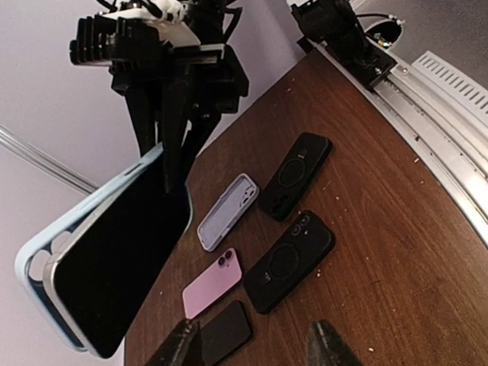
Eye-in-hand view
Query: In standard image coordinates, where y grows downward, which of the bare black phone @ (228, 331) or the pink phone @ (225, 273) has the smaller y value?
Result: the pink phone
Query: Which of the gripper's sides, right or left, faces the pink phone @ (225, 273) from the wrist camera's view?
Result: left
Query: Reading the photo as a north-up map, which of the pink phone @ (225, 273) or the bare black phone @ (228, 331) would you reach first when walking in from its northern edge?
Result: the pink phone
